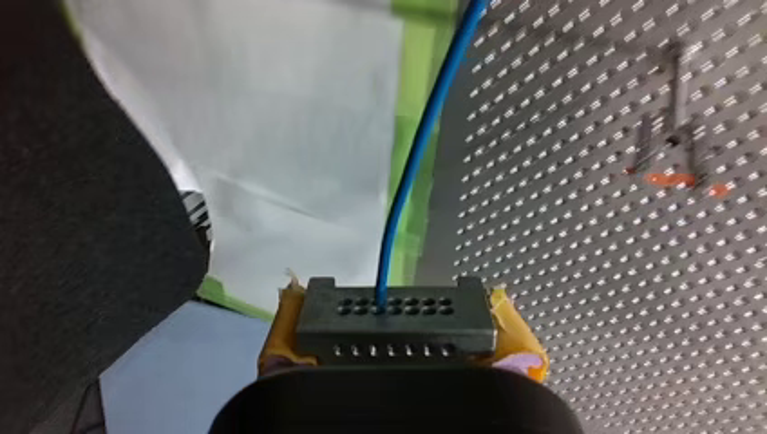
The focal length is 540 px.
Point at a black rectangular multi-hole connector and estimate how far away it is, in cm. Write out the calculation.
Position in the image: (433, 328)
Opposite edges: (299, 322), (492, 320)
Size in the image = sqrt((492 - 299)^2 + (322 - 320)^2) = 193 px
Real size ≈ 4.4 cm
Distance = focal length * real size / size in the image = 540 * 4.4 / 193 = 12.3 cm
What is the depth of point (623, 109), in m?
0.386
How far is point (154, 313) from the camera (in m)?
0.717
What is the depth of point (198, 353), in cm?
83.3
